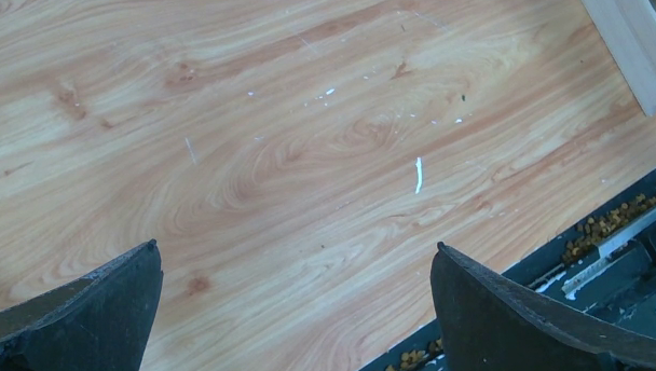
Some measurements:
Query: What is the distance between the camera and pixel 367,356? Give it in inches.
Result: Roughly 14.2 inches
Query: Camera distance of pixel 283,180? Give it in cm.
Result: Roughly 37.9 centimetres
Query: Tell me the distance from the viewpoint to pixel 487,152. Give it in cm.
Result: Roughly 44.4 centimetres
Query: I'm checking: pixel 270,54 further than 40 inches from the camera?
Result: No
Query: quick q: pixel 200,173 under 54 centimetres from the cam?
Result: Yes
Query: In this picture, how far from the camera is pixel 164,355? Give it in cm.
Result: Roughly 31.9 centimetres
